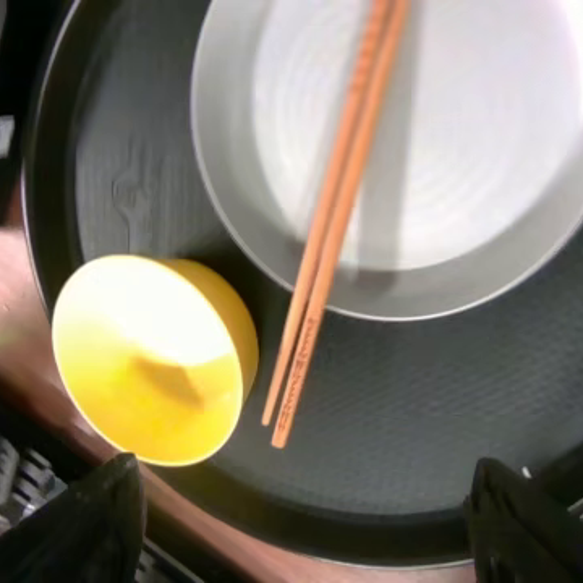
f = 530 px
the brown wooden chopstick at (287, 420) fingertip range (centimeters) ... 17.9
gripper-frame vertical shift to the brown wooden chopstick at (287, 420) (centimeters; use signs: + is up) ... -10.3
